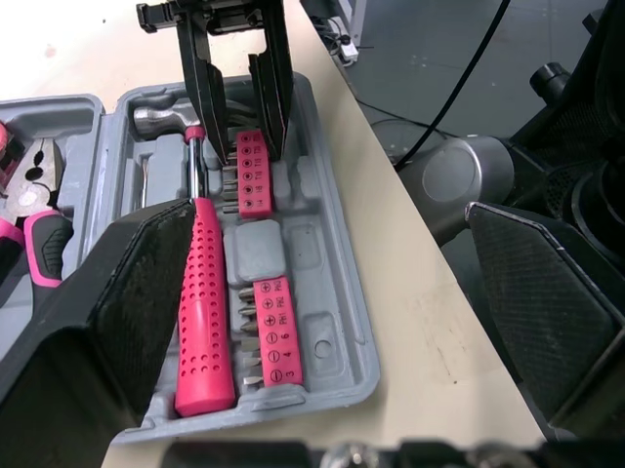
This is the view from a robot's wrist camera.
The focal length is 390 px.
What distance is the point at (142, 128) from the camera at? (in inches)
8.9 in
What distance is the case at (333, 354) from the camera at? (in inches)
6.5 in
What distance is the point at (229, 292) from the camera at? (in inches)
7.1 in
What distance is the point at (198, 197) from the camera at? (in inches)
7.8 in
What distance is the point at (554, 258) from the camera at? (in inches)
2.6 in
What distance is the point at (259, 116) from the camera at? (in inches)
8.0 in
